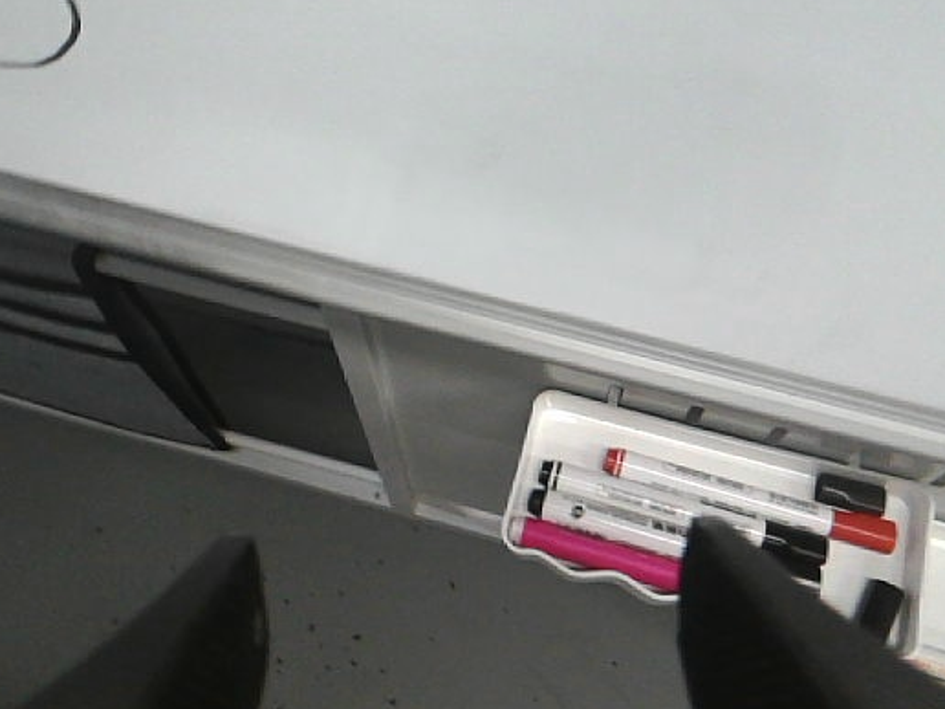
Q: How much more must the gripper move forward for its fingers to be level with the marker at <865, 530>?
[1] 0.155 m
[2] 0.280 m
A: 2
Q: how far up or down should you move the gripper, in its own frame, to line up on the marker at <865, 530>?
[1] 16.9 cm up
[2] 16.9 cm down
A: 2
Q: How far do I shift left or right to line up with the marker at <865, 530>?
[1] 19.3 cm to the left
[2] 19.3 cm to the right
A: 2
